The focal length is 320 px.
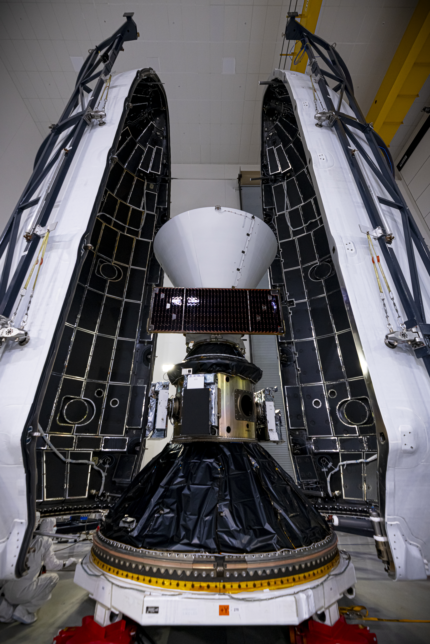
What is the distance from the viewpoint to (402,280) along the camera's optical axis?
290cm

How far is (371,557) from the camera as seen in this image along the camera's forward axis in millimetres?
4047

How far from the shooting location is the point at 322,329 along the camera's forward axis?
5.10m

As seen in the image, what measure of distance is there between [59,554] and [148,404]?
2.09 meters

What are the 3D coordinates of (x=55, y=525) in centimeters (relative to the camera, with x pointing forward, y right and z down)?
(358, -179, 229)

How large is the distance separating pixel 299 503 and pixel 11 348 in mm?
2885

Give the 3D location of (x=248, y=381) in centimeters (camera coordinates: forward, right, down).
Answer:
(388, 40, 73)

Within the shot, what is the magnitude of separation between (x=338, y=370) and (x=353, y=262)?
2164 mm

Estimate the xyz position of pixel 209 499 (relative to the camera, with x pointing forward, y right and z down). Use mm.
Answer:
(2686, -49, 1501)

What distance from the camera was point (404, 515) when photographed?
90.7 inches

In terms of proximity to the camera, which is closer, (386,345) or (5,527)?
(5,527)

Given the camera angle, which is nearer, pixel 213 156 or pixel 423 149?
pixel 423 149

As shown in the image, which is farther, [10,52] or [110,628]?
[10,52]

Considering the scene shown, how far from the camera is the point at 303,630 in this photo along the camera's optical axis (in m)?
2.31

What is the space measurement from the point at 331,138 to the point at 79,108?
3584mm

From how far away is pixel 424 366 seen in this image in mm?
2607

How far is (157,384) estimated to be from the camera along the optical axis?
3.88m

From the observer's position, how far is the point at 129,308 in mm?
5379

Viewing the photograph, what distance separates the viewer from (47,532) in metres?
2.65

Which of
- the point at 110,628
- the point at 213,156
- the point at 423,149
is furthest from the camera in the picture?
the point at 213,156

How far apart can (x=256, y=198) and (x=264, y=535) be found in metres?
8.30

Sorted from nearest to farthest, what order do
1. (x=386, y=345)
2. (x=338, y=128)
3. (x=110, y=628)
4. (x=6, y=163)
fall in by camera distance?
1. (x=110, y=628)
2. (x=386, y=345)
3. (x=338, y=128)
4. (x=6, y=163)

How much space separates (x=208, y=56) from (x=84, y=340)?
7.16m
